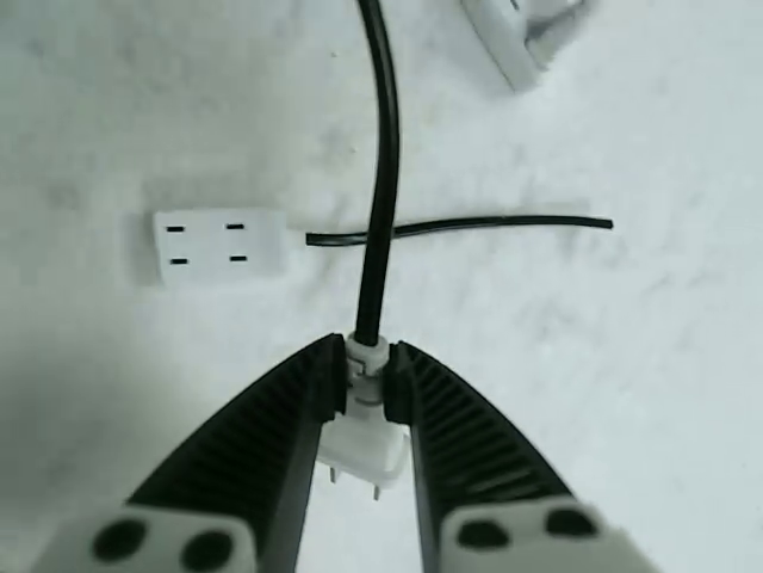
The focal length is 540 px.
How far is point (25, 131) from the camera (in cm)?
19.9
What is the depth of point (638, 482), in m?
0.243
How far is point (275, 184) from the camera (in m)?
0.212
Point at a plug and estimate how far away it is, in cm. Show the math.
Location: (205, 245)
Opposite edges: (156, 250), (286, 241)
Size in pixels = √((286 - 156)² + (250 - 241)²) = 130 px
Real size ≈ 5.0 cm
Distance = focal length × real size / size in pixels = 540 × 5.0 / 130 = 20.8 cm
